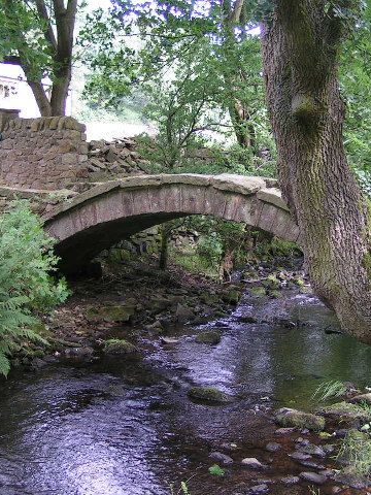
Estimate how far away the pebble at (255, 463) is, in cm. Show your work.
Edge pixels: (241, 460), (266, 466)
Actual size ≈ 20.0 cm
Size in pixels = √((266 − 241)² + (466 − 460)²) = 26 px
Focal length ≈ 630 px
Distance = focal length × actual size ÷ size in pixels = 630 × 20.0 ÷ 26 = 484.6 cm
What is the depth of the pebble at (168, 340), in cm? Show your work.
Edge pixels: (159, 339), (179, 341)
Actual size ≈ 27.9 cm
Size in pixels = √((179 − 159)² + (341 − 339)²) = 20 px
Distance = focal length × actual size ÷ size in pixels = 630 × 27.9 ÷ 20 = 878.9 cm
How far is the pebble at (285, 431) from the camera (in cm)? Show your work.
Edge pixels: (275, 431), (294, 430)
Actual size ≈ 17.0 cm
Size in pixels = √((294 − 275)² + (431 − 430)²) = 19 px
Distance = focal length × actual size ÷ size in pixels = 630 × 17.0 ÷ 19 = 563.7 cm
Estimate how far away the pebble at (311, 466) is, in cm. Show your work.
Edge pixels: (299, 462), (324, 468)
Actual size ≈ 20.3 cm
Size in pixels = √((324 − 299)² + (468 − 462)²) = 26 px
Distance = focal length × actual size ÷ size in pixels = 630 × 20.3 ÷ 26 = 491.9 cm
